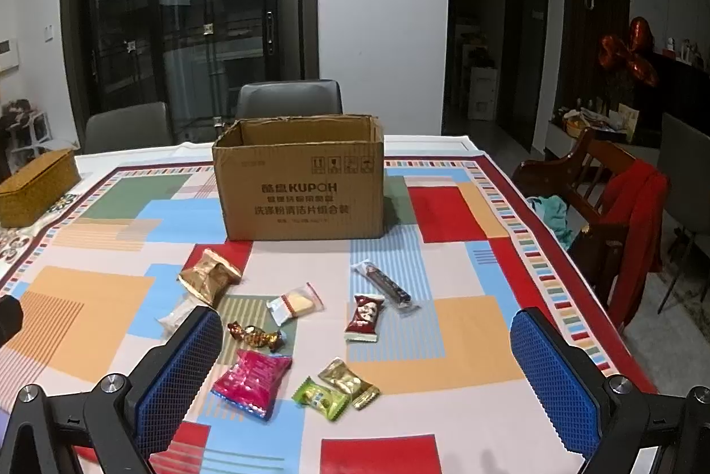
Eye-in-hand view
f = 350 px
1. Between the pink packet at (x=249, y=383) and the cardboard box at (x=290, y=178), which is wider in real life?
cardboard box
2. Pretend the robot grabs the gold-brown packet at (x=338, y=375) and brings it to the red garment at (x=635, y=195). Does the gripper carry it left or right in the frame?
right
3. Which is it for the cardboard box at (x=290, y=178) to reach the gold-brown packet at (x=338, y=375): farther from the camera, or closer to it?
closer
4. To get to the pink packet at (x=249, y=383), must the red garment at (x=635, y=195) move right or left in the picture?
left
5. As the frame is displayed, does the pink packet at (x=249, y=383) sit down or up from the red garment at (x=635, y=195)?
down
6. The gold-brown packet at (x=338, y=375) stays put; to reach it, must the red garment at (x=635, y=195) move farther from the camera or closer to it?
closer
